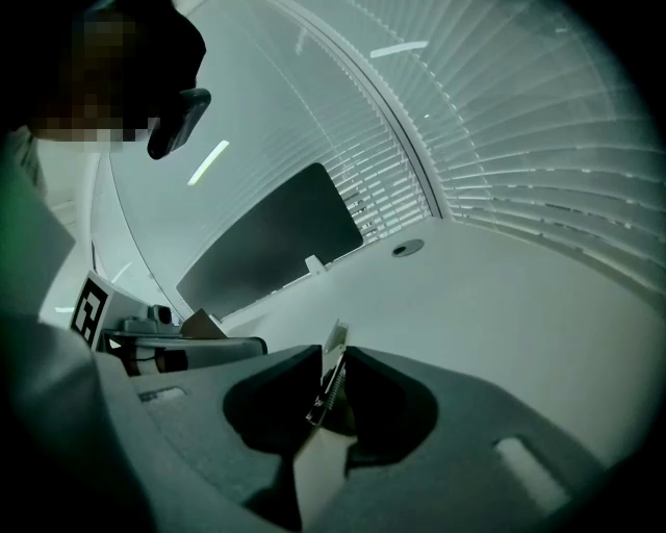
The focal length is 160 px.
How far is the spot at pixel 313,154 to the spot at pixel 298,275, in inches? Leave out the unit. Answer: 12.9
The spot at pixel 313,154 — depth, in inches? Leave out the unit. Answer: 13.9
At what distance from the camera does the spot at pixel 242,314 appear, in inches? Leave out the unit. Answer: 18.6
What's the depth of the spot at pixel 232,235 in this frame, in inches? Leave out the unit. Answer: 16.2
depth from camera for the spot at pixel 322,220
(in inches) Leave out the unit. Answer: 14.8
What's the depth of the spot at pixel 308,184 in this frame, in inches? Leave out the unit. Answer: 13.7
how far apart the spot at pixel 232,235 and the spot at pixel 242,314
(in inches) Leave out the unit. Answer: 10.2
